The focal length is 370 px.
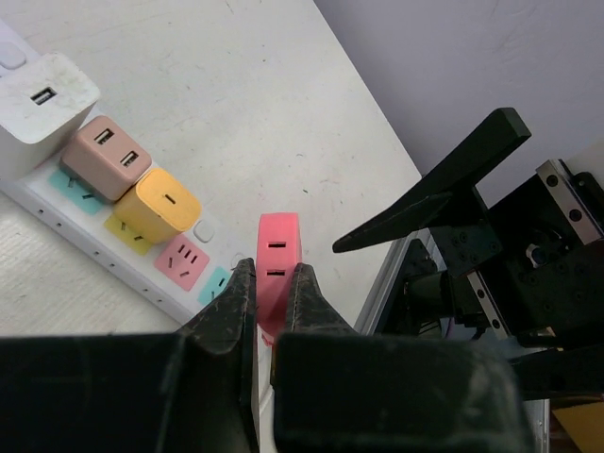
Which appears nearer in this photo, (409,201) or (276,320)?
(276,320)

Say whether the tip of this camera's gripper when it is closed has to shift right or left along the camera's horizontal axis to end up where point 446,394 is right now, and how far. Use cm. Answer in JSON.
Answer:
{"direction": "right", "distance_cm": 1.8}

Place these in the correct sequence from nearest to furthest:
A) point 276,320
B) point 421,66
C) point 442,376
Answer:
point 442,376 → point 276,320 → point 421,66

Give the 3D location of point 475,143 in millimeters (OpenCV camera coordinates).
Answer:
(97, -46, 197)

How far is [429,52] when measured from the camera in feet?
1.895

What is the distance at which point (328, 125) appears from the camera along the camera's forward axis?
502mm

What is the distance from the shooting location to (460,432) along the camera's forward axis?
29 mm

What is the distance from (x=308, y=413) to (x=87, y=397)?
1.8 centimetres

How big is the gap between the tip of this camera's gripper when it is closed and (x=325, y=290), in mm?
273

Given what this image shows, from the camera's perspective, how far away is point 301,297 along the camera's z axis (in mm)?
103

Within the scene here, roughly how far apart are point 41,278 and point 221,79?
0.846 feet

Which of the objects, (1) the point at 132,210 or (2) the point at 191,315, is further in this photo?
(2) the point at 191,315

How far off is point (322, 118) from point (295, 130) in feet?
0.209

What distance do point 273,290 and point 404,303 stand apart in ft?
1.309

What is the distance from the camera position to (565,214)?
0.178m

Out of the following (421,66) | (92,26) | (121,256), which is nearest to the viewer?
(121,256)

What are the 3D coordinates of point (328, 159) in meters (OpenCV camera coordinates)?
(0.044, -0.092, 0.483)

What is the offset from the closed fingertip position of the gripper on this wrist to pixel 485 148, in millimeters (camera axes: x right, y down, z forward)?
(105, -59, 43)

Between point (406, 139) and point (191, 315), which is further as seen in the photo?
point (406, 139)

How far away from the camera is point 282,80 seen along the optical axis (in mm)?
458

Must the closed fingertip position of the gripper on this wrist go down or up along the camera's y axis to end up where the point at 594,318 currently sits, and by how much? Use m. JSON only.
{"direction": "down", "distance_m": 0.025}

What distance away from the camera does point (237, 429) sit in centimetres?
7.0

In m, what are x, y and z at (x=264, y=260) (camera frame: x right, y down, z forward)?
(-0.012, 0.012, 0.149)

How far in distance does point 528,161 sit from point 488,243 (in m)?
0.502

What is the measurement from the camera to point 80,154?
0.210m

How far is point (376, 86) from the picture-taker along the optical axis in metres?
0.640

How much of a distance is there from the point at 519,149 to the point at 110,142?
63.0 centimetres
